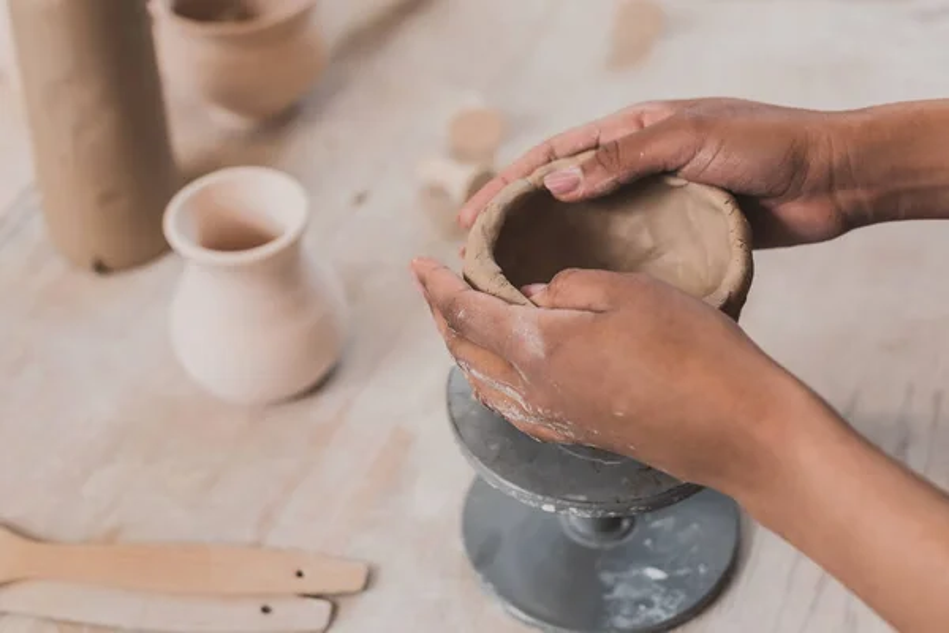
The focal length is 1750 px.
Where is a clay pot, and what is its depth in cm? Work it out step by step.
Pixel: (612, 238)
Edge pixels: (470, 235), (748, 241)
Size in pixels = sqrt((748 - 470)**2 + (241 - 235)**2) = 278 px
Physical size ~ 12.3 cm
Distance = focal length * physical size / size in pixels = 1750 * 12.3 / 278 = 77.4 cm
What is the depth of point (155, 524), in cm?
86.7
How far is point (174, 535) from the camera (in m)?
0.86
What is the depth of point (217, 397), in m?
0.93
